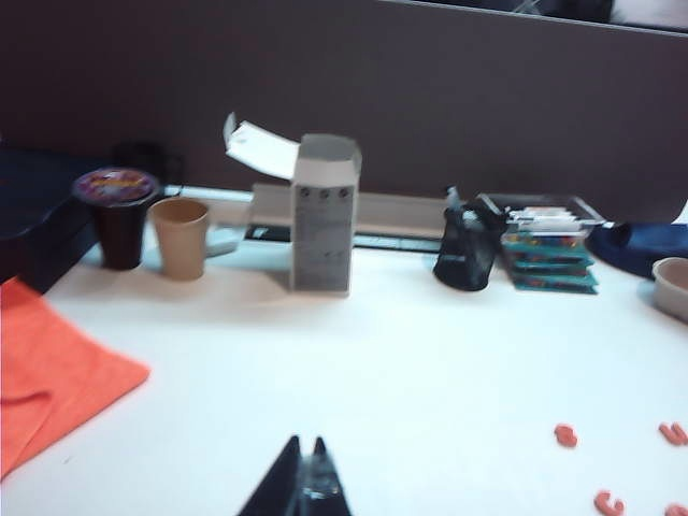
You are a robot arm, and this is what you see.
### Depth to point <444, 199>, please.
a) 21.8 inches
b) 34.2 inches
b

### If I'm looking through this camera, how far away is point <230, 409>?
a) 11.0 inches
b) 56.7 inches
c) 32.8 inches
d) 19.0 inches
d

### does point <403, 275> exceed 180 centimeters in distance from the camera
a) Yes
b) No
b

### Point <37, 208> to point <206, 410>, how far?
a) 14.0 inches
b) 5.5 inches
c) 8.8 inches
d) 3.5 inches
a

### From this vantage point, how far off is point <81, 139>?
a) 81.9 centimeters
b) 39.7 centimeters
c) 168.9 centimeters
a

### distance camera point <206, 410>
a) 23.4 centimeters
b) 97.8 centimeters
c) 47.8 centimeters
c

